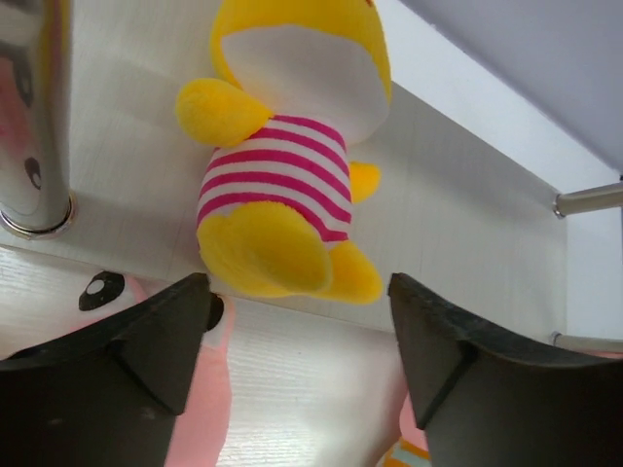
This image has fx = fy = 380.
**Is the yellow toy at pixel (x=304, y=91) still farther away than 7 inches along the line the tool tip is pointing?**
Nope

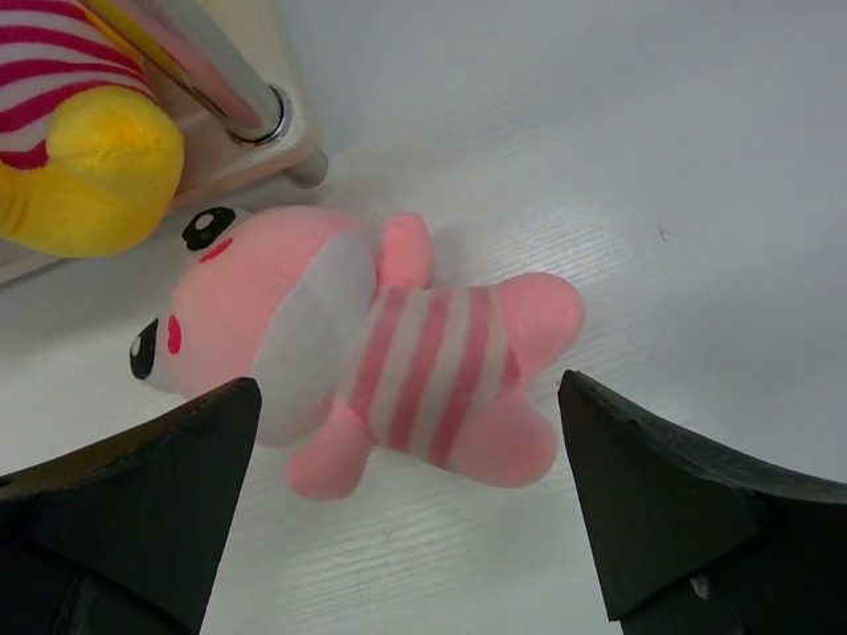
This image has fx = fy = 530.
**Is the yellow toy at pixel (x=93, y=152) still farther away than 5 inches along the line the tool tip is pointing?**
Nope

